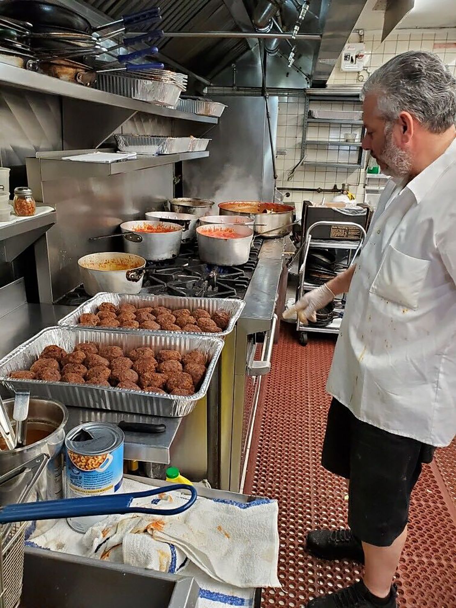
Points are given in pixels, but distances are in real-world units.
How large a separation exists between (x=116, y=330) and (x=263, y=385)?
5.50 ft

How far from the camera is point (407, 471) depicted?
4.41ft

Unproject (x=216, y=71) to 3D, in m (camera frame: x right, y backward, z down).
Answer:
(-0.11, -4.68, -2.37)

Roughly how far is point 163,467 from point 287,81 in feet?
15.3

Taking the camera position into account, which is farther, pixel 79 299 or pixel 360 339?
pixel 79 299

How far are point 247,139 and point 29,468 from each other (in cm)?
352

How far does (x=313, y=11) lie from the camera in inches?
135

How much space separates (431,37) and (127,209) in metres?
4.06

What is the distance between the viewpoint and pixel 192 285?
2.03 meters

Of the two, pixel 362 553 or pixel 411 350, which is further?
pixel 362 553

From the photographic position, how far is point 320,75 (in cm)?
432

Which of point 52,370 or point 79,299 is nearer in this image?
point 52,370

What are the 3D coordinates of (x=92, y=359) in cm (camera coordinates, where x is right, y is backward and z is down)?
(-39, -134, 16)

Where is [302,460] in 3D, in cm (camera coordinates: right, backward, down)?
(39, -238, 81)

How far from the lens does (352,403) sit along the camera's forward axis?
1.38 meters

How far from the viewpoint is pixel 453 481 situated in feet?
7.55

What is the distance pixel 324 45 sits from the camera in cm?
276

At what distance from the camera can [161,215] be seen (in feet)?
9.19

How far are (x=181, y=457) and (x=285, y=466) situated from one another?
91cm

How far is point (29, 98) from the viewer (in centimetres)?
167

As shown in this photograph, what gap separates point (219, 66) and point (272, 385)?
3278 millimetres

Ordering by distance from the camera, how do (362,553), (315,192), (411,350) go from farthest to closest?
(315,192) > (362,553) > (411,350)

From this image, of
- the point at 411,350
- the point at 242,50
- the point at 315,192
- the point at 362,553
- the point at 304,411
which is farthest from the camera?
the point at 315,192
